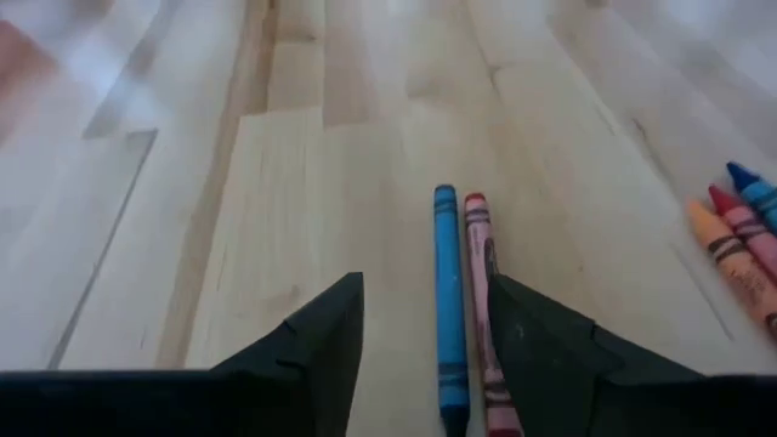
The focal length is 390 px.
**If this photo were flipped left to right, would the orange crayon seen at (754, 289) appear to the right or left of the pink crayon seen at (498, 412)?**
Left

**If the camera had to face the orange crayon seen at (754, 289) squarely, which way would it rotate, right or left?**
Right

**Turn the image a quarter turn counterclockwise. Which of the pink crayon seen at (498, 412) or the orange crayon seen at (754, 289) would then be further right?**
The pink crayon

